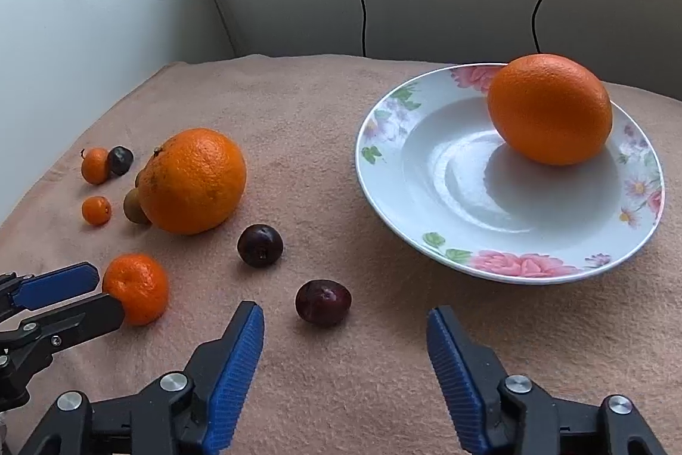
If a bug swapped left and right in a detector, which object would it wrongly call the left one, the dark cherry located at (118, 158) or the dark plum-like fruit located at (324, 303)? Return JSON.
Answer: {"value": "the dark plum-like fruit"}
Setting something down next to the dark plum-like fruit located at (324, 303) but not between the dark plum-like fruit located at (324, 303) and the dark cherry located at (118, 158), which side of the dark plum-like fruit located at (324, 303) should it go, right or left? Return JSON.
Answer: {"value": "right"}
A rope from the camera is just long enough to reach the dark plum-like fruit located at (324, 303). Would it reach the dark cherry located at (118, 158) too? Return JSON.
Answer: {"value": "no"}
